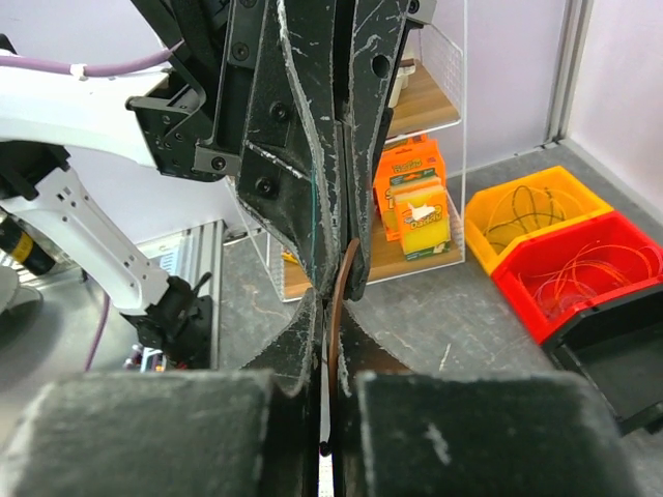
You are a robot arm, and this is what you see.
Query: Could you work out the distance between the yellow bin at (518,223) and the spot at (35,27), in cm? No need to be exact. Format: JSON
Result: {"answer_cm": 79}
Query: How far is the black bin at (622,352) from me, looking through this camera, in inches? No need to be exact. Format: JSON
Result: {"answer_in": 19}
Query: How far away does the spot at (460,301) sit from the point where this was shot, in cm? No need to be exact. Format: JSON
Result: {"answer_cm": 59}
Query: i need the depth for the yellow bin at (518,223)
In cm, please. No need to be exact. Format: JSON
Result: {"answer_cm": 65}
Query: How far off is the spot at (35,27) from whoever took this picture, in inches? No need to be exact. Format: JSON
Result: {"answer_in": 23}
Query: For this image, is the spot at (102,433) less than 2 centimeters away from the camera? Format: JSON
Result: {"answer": false}
